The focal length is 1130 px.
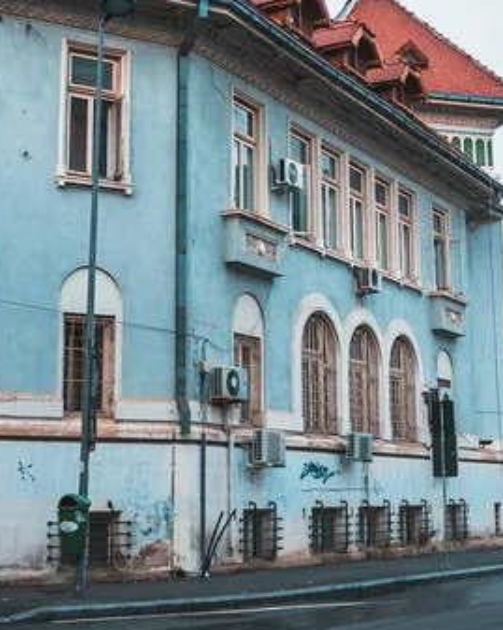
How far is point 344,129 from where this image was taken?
1066 inches

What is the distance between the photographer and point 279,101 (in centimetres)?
2430

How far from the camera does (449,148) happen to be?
3100 cm

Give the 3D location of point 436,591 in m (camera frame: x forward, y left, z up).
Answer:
(19.67, -3.20, -4.79)

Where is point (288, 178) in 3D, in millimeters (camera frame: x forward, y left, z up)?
(23602, -782, 2862)

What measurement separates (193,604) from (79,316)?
19.0 feet

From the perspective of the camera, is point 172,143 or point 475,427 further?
point 475,427

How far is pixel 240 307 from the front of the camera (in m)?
22.3

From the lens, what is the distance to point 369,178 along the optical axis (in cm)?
2837

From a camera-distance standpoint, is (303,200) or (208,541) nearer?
(208,541)

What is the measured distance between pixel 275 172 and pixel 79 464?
26.3 feet

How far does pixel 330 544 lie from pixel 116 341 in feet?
26.4

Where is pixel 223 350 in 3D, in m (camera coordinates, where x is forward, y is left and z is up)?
(21.50, 0.54, -0.68)

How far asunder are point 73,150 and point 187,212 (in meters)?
2.36

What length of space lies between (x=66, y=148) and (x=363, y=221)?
1031 cm

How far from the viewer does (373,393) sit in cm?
2777

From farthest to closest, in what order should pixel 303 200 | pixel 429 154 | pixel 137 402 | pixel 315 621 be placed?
1. pixel 429 154
2. pixel 303 200
3. pixel 137 402
4. pixel 315 621

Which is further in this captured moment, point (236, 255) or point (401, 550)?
point (401, 550)

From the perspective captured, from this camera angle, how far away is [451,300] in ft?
104

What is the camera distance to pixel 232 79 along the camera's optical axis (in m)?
22.7

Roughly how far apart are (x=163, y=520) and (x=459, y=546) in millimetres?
13451

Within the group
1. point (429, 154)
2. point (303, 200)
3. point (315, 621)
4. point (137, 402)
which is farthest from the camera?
point (429, 154)

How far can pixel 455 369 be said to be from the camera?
32.5m
